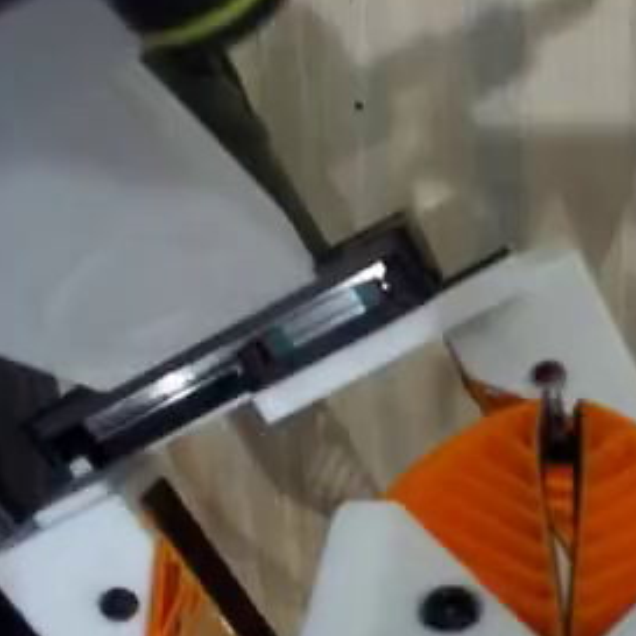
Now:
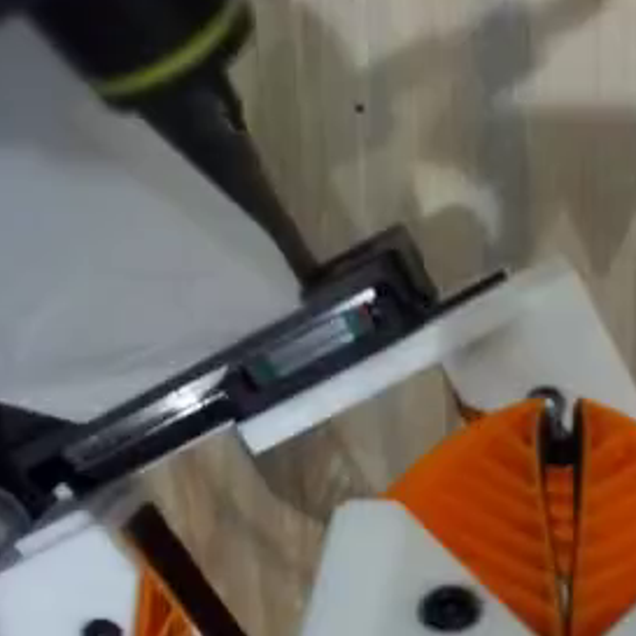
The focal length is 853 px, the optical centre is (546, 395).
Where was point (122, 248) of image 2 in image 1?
[156, 211]
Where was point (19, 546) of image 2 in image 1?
[38, 518]
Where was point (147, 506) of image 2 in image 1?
[162, 480]
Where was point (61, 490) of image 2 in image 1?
[79, 463]
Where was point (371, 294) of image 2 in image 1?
[381, 268]
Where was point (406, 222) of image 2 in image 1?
[409, 208]
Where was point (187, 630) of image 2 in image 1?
[200, 601]
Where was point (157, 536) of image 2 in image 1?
[171, 510]
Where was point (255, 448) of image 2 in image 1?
[269, 419]
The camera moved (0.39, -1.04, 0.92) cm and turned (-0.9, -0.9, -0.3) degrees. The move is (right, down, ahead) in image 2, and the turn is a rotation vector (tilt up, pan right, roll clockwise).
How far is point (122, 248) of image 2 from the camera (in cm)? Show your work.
In image 1: (156, 211)
Lens distortion: small
With the camera's turn undone = (156, 211) rotated by (0.9, 0.9, 0.3) degrees = (172, 196)
Shift in y = 196 - 248 = -52 px
Pixels from centre = 196 - 395 = -199 px
Depth = (focal length * move down - pixels from centre * move ahead) / shift = (853 * (-1.04) - (-199) * 0.92) / (-52) = (-887.12 - (-183.08)) / (-52) = -704.04 / (-52) = 13.5 cm
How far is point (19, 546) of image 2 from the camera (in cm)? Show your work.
In image 1: (38, 518)
Lens distortion: small
With the camera's turn undone = (38, 518) rotated by (0.9, 0.9, 0.3) degrees = (56, 501)
Shift in y = 501 - 546 = -45 px
Pixels from centre = 501 - 395 = 106 px
Depth = (focal length * move down - pixels from centre * move ahead) / shift = (853 * (-1.04) - 106 * 0.92) / (-45) = (-887.12 - 97.52) / (-45) = -984.64 / (-45) = 21.9 cm
